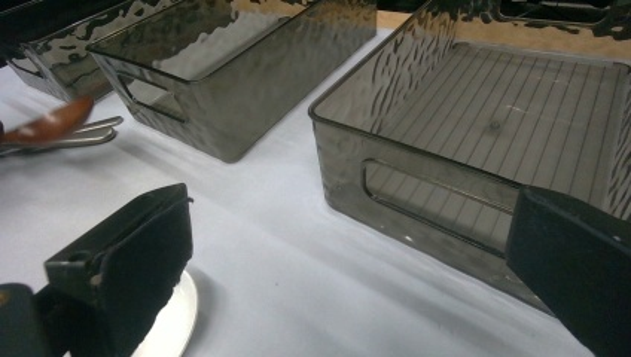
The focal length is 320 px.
Input: From the camera's point of view, which is nearer: pixel x=46, y=195 or pixel x=247, y=275?
Output: Pixel x=247, y=275.
Input: For pixel x=411, y=194 and pixel x=445, y=136, whose distance to the camera is larger?
Output: Pixel x=445, y=136.
Input: Quick check: how far is pixel x=210, y=159 from pixel x=46, y=195? Round it.
Output: Approximately 0.14 m.
Input: Range to pixel x=420, y=81? Round it.
Output: Approximately 0.30 m.
Input: Give me the range from the camera to pixel x=575, y=103. Round it.
Output: Approximately 0.26 m.
Input: What's the range from the camera to pixel x=210, y=159? Round it.
Output: Approximately 0.27 m.
Input: Work out how far pixel x=411, y=194 is from pixel x=247, y=275. Round it.
Output: Approximately 0.12 m.
